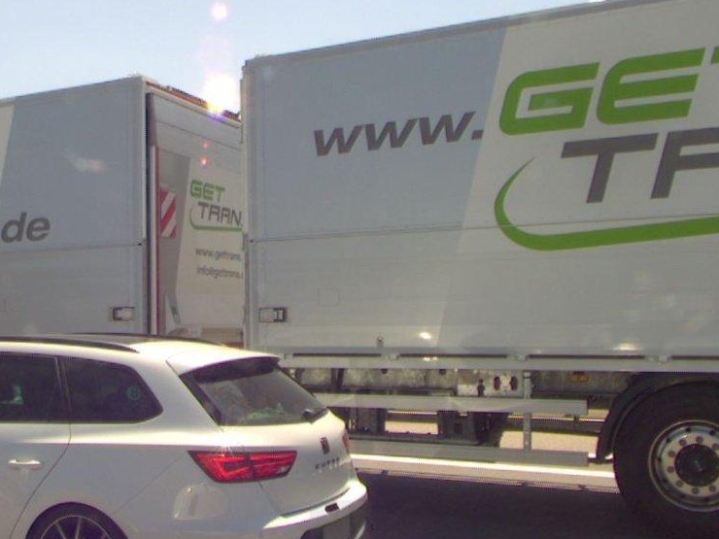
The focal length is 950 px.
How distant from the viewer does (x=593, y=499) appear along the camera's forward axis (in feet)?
28.4

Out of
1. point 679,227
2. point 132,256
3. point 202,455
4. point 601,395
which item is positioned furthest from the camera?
point 132,256

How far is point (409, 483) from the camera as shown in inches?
361

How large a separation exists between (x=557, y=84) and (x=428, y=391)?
8.09 feet

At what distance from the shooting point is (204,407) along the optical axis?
4467 mm

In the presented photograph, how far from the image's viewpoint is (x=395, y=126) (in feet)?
25.2

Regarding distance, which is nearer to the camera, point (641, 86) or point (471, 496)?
point (641, 86)

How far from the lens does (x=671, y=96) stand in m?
7.03

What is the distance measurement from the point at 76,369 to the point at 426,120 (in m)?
3.74

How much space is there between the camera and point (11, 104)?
9016 mm

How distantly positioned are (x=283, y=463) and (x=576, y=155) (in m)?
3.63

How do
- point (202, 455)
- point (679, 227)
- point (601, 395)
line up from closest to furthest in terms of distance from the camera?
point (202, 455) → point (679, 227) → point (601, 395)

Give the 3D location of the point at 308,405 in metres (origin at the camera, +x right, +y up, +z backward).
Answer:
(-0.28, -0.70, -5.11)

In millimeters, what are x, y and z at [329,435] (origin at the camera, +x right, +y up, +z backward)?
(-162, -825, -4948)

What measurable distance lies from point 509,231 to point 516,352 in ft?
2.77

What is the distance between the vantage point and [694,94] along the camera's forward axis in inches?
275

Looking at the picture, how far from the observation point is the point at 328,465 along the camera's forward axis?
4844 mm

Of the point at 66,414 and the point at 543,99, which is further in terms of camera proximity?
the point at 543,99

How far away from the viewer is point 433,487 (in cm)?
906

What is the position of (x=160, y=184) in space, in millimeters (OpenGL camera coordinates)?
(-1760, 730, -8322)

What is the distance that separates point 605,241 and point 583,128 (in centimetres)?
79

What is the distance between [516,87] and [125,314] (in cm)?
370
